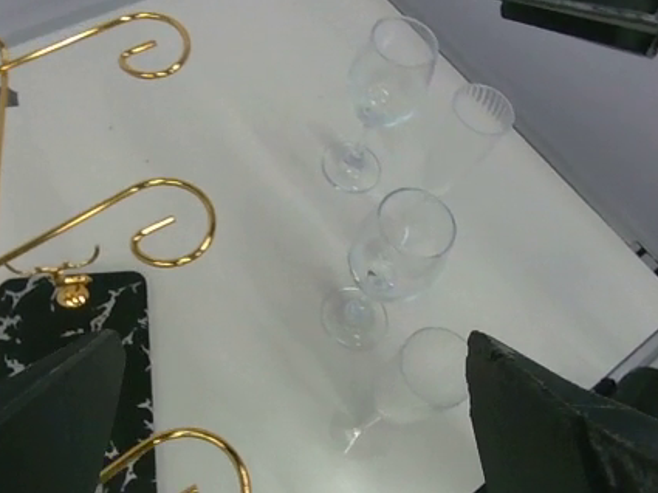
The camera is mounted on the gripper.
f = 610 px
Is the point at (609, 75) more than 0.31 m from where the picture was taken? yep
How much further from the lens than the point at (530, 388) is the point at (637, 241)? 0.668 m
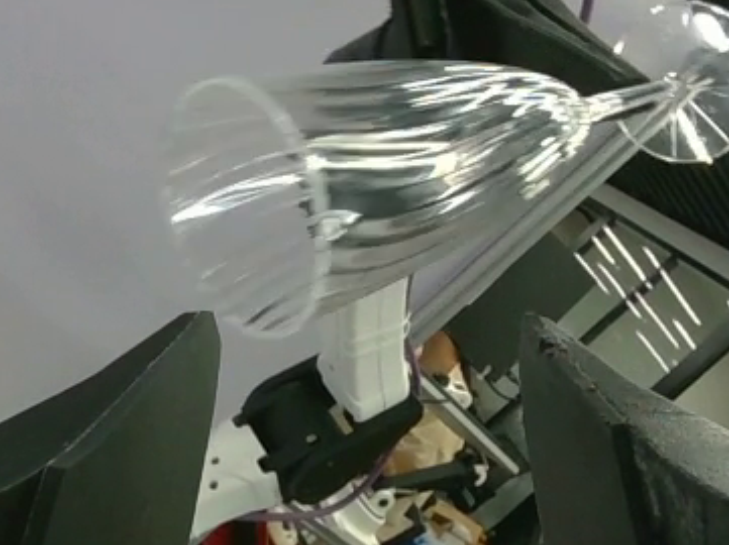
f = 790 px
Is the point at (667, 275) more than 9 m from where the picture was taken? nope
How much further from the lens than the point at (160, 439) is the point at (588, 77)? 0.201 m
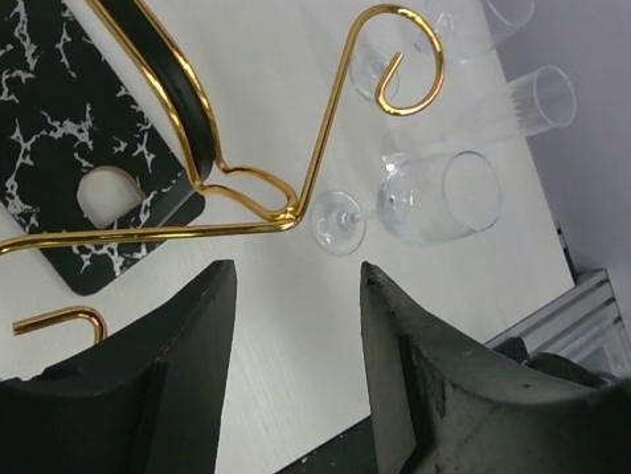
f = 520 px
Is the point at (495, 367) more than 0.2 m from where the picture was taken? nope
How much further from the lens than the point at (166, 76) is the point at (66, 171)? 0.214 m
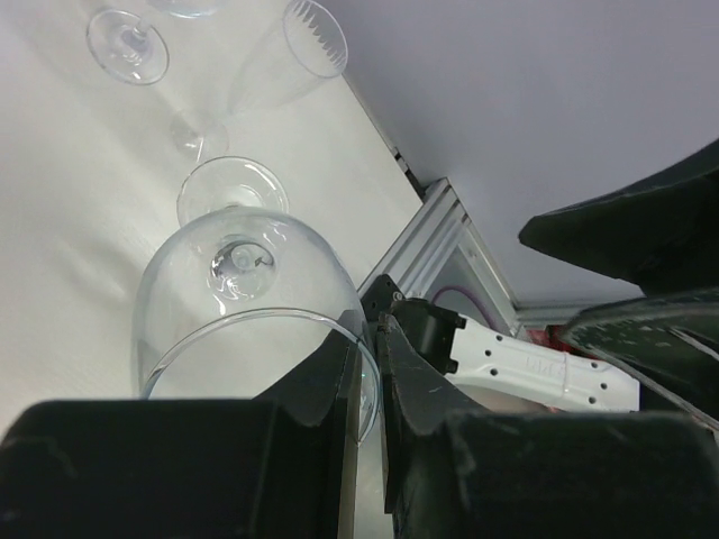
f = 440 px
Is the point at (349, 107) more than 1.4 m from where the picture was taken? nope
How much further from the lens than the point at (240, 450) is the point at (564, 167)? 0.557 m
